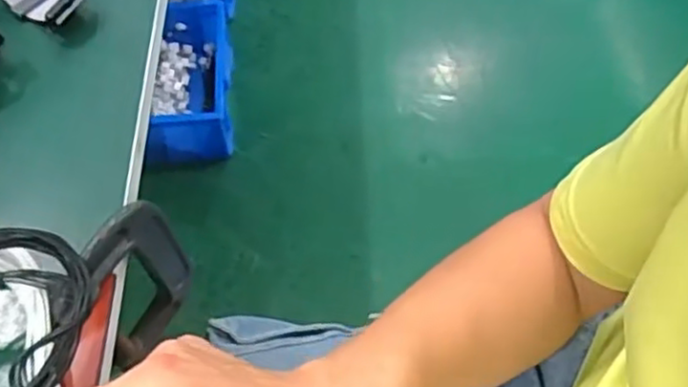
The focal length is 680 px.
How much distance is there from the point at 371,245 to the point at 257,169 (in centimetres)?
26.9

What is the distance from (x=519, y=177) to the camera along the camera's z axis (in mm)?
1383

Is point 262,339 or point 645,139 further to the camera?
point 262,339

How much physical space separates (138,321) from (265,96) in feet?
3.043

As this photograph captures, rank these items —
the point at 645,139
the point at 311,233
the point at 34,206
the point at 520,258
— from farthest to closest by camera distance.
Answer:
the point at 311,233, the point at 34,206, the point at 520,258, the point at 645,139

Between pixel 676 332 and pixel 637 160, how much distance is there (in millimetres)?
92

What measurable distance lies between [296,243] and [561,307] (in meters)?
0.882

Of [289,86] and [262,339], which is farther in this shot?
[289,86]

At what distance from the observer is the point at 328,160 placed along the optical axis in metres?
1.333

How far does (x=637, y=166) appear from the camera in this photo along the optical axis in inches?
13.99

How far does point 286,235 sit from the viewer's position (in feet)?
4.194

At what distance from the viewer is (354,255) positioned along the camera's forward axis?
1269 mm

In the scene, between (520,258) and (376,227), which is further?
(376,227)

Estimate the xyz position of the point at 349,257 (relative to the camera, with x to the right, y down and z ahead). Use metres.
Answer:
(0.008, 0.118, 1.267)

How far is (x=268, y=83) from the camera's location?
1378 mm

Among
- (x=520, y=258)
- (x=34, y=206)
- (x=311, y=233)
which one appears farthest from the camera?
(x=311, y=233)

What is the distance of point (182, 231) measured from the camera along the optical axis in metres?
1.228

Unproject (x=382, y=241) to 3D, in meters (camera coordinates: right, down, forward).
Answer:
(0.071, 0.088, 1.279)

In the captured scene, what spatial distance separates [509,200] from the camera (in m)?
1.350

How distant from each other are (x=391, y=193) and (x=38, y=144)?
881 mm

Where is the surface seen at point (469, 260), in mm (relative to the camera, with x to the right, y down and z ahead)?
(78, 41, 424)

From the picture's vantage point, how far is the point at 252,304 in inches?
47.35

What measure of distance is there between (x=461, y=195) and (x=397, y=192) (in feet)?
0.409
